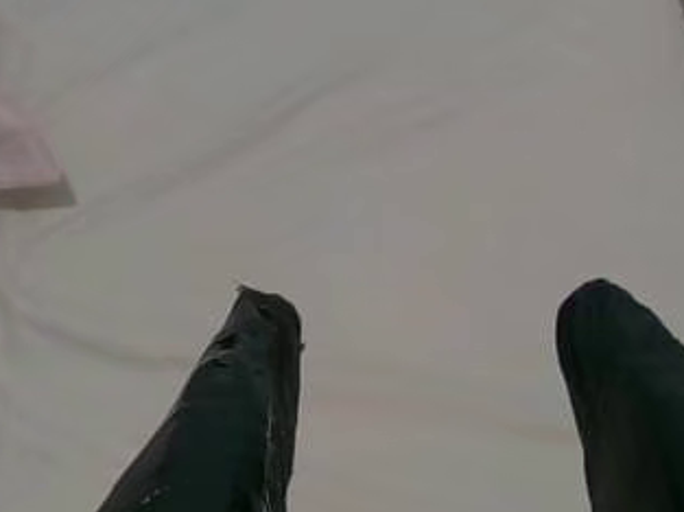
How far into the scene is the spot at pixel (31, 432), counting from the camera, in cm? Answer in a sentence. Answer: Its depth is about 49.3 cm.
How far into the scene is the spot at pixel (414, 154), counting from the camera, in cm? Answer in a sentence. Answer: Its depth is about 58.0 cm.
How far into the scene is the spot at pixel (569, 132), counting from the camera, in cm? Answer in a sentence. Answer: Its depth is about 57.3 cm.
